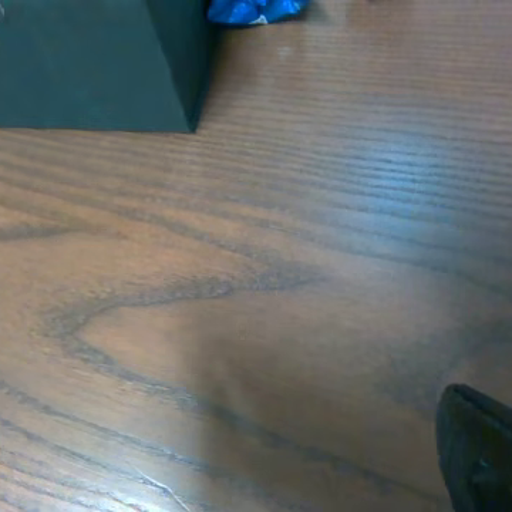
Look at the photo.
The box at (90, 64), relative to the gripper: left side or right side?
Confirmed: left.
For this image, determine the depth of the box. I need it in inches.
7.6 in or so.
